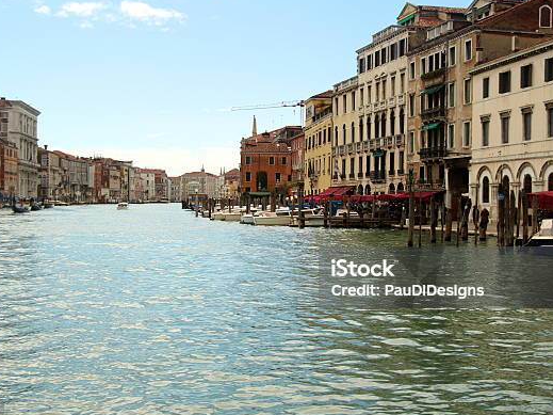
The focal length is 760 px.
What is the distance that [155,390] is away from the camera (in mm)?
8916

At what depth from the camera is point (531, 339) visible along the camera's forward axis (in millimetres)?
11775

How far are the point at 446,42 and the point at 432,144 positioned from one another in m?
6.37

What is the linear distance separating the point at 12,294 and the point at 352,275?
8.91 metres

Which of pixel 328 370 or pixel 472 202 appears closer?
pixel 328 370

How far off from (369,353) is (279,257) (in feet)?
51.2

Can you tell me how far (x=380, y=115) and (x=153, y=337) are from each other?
151ft

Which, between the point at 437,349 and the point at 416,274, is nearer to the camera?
the point at 437,349

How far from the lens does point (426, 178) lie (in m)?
48.3

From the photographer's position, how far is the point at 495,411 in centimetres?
815

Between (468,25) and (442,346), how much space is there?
1421 inches

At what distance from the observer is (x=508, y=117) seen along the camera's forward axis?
3727 centimetres

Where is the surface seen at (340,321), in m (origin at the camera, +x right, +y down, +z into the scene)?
(1.12, 2.00, 13.33)

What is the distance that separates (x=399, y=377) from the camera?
9.57m

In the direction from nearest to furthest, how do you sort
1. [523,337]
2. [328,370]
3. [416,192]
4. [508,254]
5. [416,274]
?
[328,370], [523,337], [416,274], [508,254], [416,192]

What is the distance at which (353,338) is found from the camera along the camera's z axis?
38.8ft

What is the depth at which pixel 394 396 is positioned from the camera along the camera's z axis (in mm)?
8735

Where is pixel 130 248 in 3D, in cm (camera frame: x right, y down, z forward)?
(-625, 173, 3235)

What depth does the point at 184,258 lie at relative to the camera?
26.5 meters

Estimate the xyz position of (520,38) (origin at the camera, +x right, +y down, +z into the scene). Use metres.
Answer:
(13.32, -9.19, 41.67)

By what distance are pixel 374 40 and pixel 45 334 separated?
48570 millimetres

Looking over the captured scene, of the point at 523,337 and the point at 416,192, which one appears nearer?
the point at 523,337

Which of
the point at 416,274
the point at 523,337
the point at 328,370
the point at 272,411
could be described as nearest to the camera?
the point at 272,411
